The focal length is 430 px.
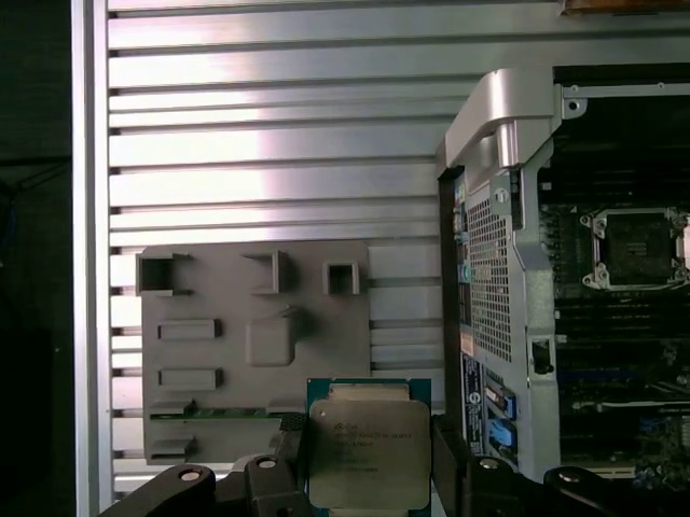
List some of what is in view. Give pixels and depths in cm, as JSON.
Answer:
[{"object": "cpu", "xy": [367, 450], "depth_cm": 14.9}]

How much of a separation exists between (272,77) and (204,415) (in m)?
0.332

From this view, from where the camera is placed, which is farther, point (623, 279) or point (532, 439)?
point (623, 279)

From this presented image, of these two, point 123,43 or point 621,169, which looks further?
point 123,43

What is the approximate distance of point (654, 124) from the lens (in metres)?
0.317

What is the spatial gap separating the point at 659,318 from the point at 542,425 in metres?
0.233

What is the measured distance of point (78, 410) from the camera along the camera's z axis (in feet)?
1.363

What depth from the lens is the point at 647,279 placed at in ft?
1.269

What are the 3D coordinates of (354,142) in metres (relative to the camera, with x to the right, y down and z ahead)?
(0.011, -0.118, 0.419)

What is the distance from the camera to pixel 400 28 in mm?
422

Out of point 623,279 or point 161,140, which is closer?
point 623,279

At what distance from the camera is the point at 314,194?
0.419 meters

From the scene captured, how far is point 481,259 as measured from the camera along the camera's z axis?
1.069ft

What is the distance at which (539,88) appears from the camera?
0.805ft

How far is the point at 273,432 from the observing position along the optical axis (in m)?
0.405

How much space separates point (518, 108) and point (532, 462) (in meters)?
0.203

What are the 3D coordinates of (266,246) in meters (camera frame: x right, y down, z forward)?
(-0.073, -0.016, 0.414)

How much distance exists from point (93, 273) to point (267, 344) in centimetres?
25.9
